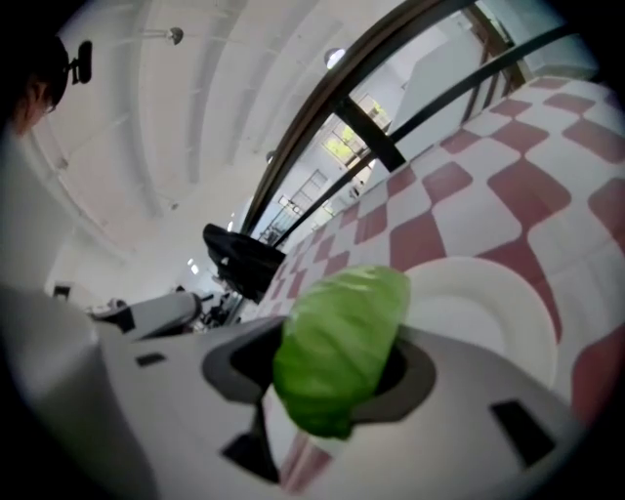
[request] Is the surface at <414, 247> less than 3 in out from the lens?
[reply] No
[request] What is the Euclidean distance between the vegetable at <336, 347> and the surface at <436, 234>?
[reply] 5.9 in
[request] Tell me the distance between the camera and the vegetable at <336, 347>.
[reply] 2.6 in
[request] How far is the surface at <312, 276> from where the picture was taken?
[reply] 12.3 in
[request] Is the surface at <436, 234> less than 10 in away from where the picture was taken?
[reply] Yes
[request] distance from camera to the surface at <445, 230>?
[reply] 4.8 in
